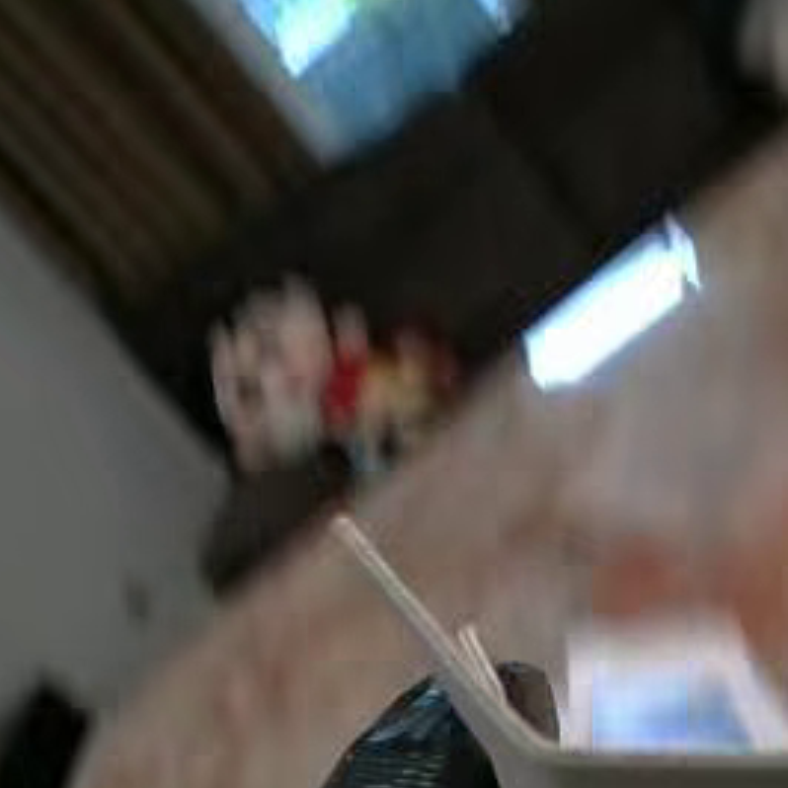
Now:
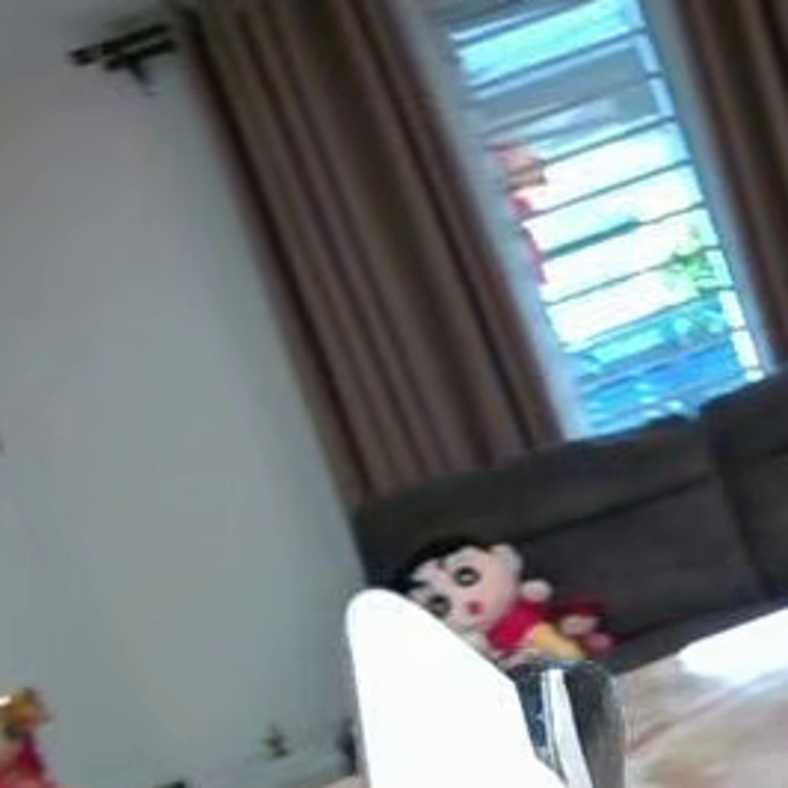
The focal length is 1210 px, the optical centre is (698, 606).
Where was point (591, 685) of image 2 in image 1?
on the gripper
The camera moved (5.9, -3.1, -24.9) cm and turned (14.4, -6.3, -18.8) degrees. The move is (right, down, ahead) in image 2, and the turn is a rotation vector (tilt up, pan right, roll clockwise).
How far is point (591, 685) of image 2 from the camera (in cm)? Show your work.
Same point in image 1: it moves with the camera, so can't triangulate
Depth ≈ 8.4 cm
